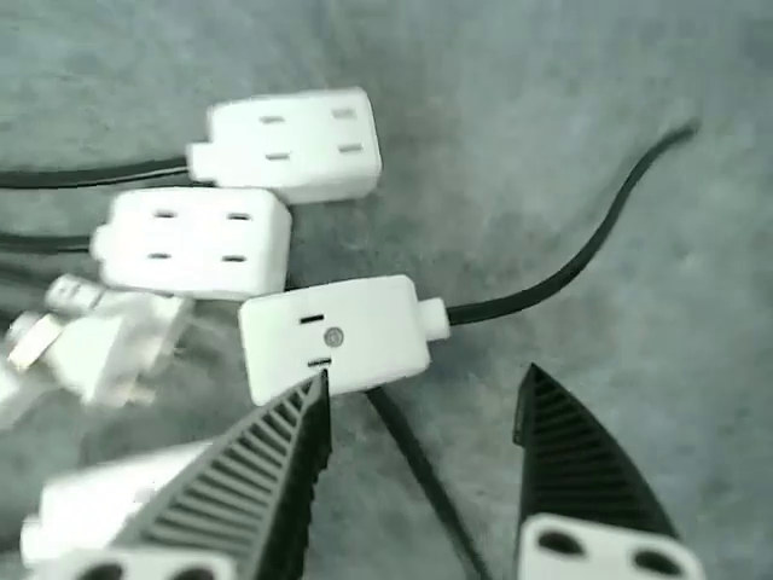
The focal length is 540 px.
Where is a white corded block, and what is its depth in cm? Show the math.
Position in the image: (304, 145)
Edge pixels: (187, 159), (377, 140)
Apparent size = sqrt((377 - 187)**2 + (159 - 140)**2) = 191 px
True size ~ 5.5 cm
Distance = focal length * true size / apparent size = 540 * 5.5 / 191 = 15.5 cm
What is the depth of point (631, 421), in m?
0.174
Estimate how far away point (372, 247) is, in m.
0.177
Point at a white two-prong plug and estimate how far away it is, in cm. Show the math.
Position in the image: (366, 329)
Edge pixels: (245, 353), (447, 320)
Apparent size = sqrt((447 - 245)**2 + (353 - 320)**2) = 205 px
True size ~ 5.7 cm
Distance = focal length * true size / apparent size = 540 * 5.7 / 205 = 15.0 cm
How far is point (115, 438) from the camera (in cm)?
16.0
